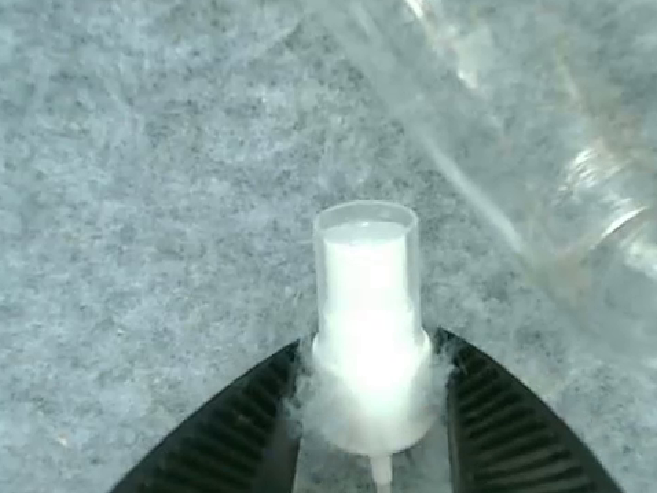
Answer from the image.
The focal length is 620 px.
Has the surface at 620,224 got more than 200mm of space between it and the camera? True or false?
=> false
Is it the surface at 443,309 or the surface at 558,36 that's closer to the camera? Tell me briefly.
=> Going with the surface at 558,36.
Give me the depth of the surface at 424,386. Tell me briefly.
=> Depth: 114mm.
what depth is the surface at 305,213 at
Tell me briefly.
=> Roughly 114mm from the viewpoint.
